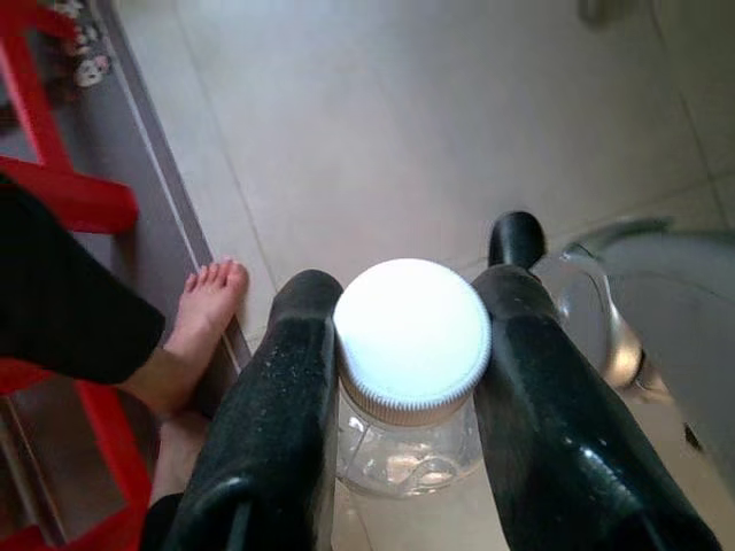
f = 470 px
What's the extra depth of the surface at (433, 220) beyond the surface at (672, 281)?
a. 44.5 cm
b. 27.6 cm
a

How far from the camera would you say the surface at (178, 475) is?
a. 64.6 cm
b. 124.9 cm
a

Along the optical axis, what's the offset from the surface at (370, 466) to the surface at (664, 274)?
a. 5.3 cm
b. 3.0 cm
c. 9.4 cm
d. 1.7 cm
c

